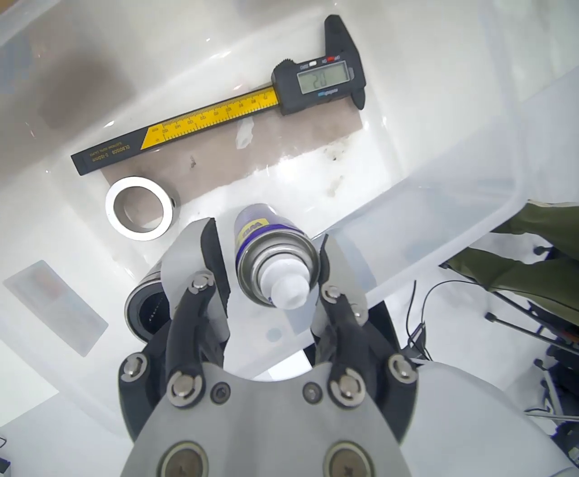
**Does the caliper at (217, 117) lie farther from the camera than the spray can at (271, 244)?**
Yes.

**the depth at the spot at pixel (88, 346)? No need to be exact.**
Roughly 13 centimetres.

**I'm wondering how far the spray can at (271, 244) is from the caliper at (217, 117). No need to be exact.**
~12 centimetres

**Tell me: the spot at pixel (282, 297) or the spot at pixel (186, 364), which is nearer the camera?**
The nearer one is the spot at pixel (186, 364).

